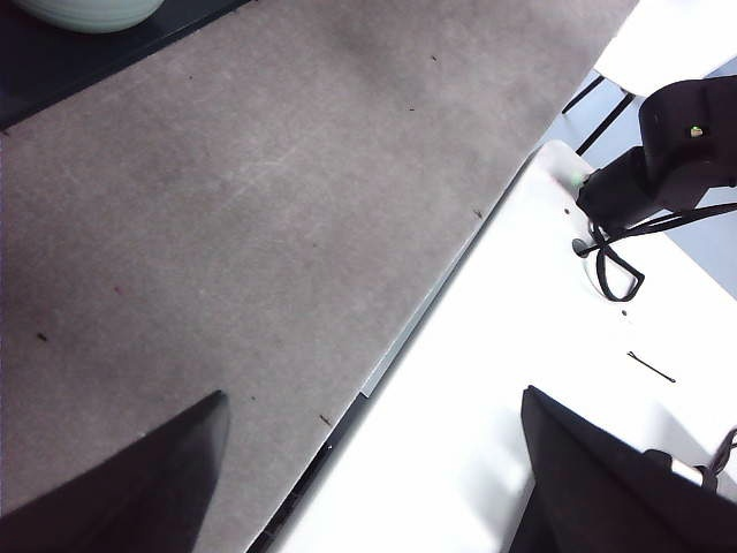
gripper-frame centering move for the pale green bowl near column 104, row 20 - Left: 162 mm and up: 105 mm.
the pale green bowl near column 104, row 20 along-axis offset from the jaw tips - 237 mm.
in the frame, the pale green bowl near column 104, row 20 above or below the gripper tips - Above.
